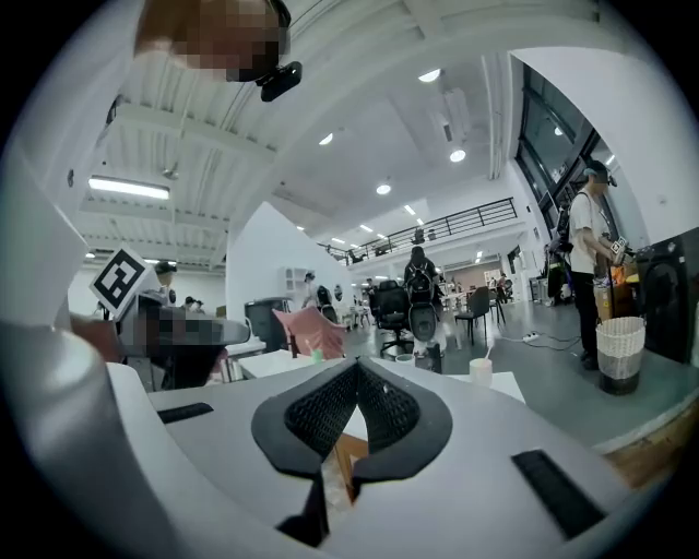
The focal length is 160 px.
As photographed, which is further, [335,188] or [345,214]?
[345,214]

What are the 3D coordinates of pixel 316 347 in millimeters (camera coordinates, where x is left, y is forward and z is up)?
(415, 1547, -697)

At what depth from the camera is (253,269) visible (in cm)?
287.6

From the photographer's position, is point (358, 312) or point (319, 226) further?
point (319, 226)

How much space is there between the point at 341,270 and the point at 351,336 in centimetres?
253.7

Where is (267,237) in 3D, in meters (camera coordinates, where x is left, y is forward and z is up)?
(2.027, 3.354, 0.909)

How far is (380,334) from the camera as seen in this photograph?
377.0 cm

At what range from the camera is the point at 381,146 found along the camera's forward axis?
441.4cm

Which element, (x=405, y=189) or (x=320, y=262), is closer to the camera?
(x=320, y=262)

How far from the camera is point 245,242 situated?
277.2 cm

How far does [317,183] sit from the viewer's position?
582.6 cm

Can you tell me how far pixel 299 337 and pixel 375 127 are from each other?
5.496 m

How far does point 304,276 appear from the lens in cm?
416.9

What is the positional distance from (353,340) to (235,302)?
8.200 feet

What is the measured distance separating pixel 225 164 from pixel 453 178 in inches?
274.60

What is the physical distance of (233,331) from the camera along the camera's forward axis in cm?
15.5

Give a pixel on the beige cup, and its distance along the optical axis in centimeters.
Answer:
[481, 371], 45.1 centimeters

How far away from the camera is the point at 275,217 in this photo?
370.9 centimetres
